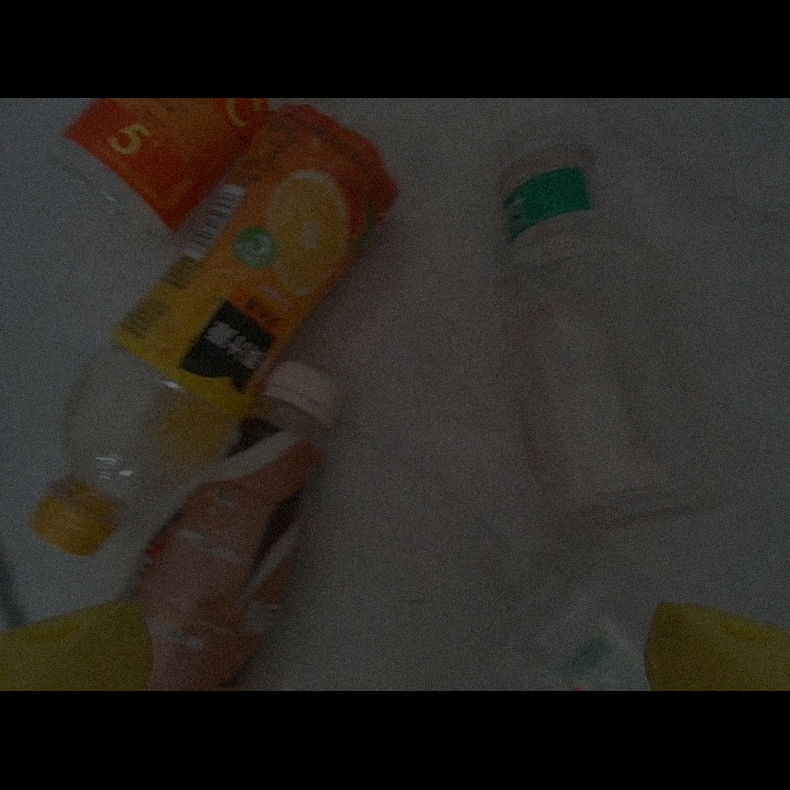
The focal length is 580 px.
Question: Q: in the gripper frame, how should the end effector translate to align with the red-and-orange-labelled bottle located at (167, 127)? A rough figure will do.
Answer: left: 0.09 m, up: 0.07 m

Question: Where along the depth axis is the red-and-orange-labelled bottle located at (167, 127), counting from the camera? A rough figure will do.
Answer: about 0.24 m

